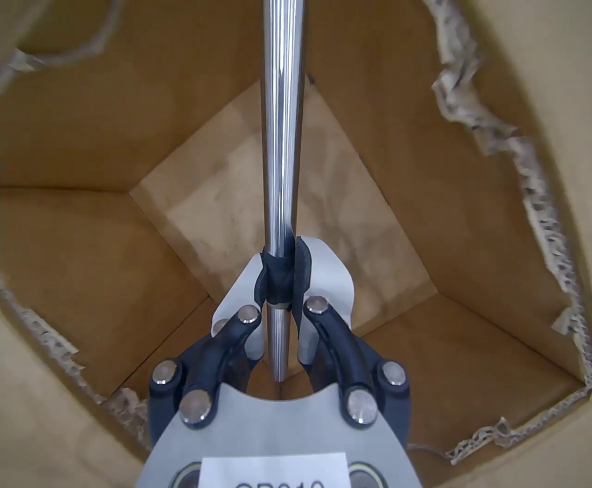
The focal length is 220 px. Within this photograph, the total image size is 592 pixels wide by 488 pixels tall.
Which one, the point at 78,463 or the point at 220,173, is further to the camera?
the point at 220,173

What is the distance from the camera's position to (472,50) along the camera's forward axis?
0.067m

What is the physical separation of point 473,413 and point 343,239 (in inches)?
6.64

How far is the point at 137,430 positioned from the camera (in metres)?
0.122

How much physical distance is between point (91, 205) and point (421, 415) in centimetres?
31.3

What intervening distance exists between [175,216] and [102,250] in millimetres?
81

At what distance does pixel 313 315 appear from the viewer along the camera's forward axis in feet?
0.264

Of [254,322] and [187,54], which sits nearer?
[254,322]

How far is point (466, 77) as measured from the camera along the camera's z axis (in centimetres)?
7.4

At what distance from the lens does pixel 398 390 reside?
64 millimetres

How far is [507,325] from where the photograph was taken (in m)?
0.152

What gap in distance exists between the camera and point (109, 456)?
11.1 cm

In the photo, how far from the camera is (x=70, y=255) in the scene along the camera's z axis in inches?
5.75

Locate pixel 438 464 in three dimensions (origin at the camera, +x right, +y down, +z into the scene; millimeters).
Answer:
(96, 138, 130)

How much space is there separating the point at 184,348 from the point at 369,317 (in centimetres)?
19.4

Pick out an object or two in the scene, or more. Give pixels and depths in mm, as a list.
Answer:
- bare box floor (222, 203): 236 mm
- long shiny metal rod (282, 115): 83 mm

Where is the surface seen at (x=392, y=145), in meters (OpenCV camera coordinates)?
(0.073, -0.069, 0.152)

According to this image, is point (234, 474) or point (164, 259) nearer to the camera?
point (234, 474)
